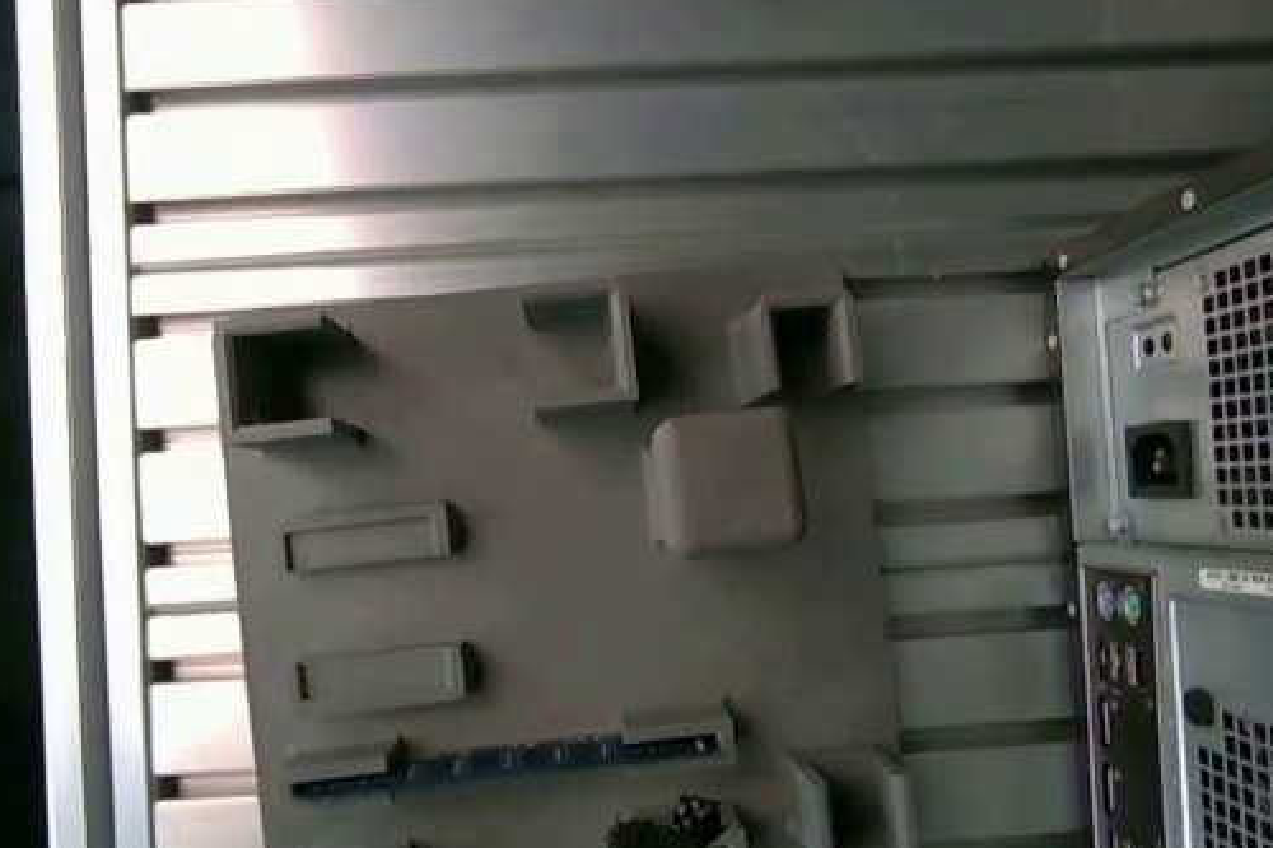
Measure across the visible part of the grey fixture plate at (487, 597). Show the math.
Actual size ≈ 21.6 cm
Edge pixels: (243, 622), (876, 560)
Size in the image = √((876 - 243)² + (622 - 560)²) = 636 px
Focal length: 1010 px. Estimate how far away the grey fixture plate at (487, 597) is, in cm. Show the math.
Distance from the camera = focal length × actual size / size in the image = 1010 × 21.6 / 636 = 34.3 cm
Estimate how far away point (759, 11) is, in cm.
35.6
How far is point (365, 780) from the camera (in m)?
0.317
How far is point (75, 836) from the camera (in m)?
0.342
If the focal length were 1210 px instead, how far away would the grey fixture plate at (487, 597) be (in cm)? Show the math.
Distance from the camera = focal length × actual size / size in the image = 1210 × 21.6 / 636 = 41.1 cm
